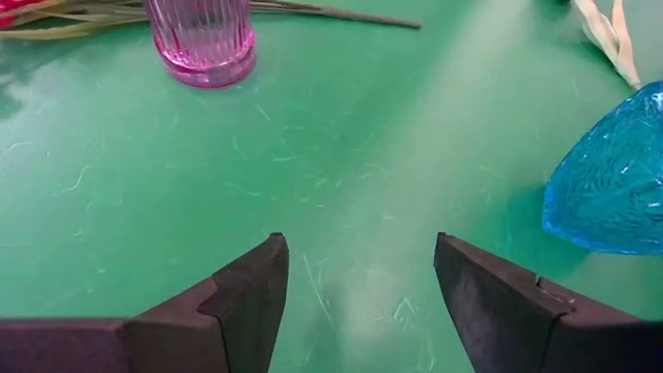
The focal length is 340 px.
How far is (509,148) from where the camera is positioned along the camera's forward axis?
25.4 centimetres

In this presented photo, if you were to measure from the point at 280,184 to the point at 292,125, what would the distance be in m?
0.046

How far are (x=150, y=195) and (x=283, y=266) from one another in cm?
14.0

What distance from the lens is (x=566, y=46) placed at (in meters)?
0.316

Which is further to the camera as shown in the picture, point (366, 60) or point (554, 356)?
point (366, 60)

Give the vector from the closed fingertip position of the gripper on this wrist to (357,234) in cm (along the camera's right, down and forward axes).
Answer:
(0.4, 0.9, 9.8)

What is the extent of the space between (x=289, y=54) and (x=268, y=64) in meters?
0.019

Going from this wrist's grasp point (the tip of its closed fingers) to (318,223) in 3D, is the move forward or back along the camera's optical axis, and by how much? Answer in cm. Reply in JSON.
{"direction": "forward", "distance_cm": 9.7}

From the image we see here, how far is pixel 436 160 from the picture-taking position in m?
0.239

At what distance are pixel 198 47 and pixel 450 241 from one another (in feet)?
0.659

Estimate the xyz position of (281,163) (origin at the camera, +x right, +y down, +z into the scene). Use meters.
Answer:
(-0.035, -0.017, 0.219)

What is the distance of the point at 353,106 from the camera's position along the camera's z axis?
0.810ft

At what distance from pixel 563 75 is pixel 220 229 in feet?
1.040

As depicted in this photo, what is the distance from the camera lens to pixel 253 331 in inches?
2.85

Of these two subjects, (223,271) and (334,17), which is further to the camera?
(334,17)

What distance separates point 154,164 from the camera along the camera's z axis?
0.205 m

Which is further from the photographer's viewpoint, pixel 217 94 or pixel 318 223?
pixel 217 94

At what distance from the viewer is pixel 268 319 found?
8.3 centimetres

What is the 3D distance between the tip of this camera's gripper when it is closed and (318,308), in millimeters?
92

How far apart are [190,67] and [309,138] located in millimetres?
92

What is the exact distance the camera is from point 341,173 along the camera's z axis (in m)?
0.223

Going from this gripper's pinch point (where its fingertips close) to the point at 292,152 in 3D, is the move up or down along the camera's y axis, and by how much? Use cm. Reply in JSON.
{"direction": "up", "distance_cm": 4.4}

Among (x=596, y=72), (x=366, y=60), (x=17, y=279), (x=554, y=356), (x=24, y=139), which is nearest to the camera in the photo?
(x=554, y=356)

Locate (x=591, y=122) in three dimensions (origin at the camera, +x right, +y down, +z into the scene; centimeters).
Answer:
(21.6, -5.6, 27.9)

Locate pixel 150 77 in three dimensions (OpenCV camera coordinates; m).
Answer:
(-0.127, -0.078, 0.230)

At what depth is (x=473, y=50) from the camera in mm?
293

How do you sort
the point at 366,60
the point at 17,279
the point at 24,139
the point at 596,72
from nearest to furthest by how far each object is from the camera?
the point at 17,279, the point at 24,139, the point at 366,60, the point at 596,72
